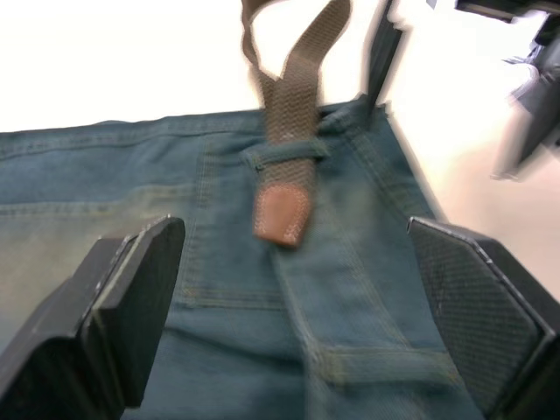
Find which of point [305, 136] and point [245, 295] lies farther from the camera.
point [305, 136]
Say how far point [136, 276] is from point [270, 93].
about 8.2 inches
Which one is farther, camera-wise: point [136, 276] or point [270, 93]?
point [270, 93]
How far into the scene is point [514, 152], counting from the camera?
about 6.6 inches
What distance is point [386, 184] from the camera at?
about 8.4 inches
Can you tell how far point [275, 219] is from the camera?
about 7.5 inches
